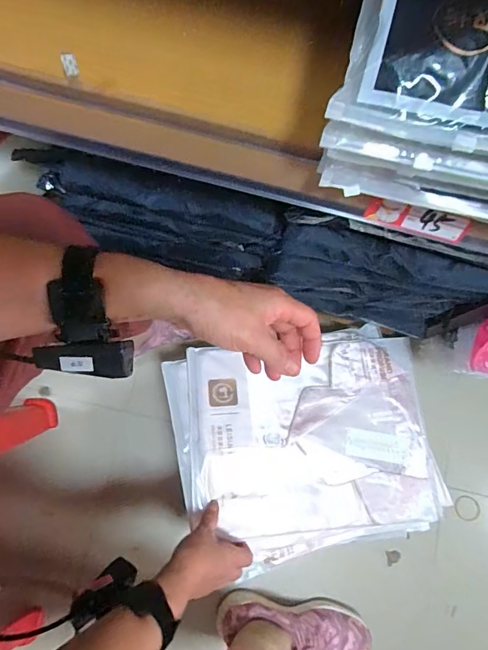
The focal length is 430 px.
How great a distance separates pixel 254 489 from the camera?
595 mm

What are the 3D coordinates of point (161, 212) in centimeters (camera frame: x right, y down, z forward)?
(-9.6, -13.2, 50.5)

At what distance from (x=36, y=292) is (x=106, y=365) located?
74mm

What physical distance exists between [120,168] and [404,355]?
1.636ft

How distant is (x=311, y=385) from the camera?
25.48 inches

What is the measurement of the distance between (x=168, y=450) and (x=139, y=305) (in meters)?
0.543

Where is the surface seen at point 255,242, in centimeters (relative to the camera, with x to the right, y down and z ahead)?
(1.4, -9.8, 51.1)

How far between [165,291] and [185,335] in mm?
468

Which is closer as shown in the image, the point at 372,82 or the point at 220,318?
the point at 372,82

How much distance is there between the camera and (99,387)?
31.55 inches

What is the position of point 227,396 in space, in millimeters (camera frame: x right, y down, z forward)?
(-25, 104, 629)

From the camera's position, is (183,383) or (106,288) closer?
(106,288)

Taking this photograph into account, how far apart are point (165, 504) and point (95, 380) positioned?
0.842 ft

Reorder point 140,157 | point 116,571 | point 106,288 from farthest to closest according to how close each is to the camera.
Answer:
point 116,571 > point 140,157 > point 106,288

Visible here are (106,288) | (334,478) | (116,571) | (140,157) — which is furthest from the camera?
(334,478)

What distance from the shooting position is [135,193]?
1.601 feet

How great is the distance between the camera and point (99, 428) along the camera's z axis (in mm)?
796

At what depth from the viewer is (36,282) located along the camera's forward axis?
29.6 cm

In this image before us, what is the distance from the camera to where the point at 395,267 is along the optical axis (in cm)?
47.8

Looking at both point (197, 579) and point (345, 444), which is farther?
point (345, 444)

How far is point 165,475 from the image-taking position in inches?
30.84

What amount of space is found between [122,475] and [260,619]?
330mm

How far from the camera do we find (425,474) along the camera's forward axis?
25.33 inches
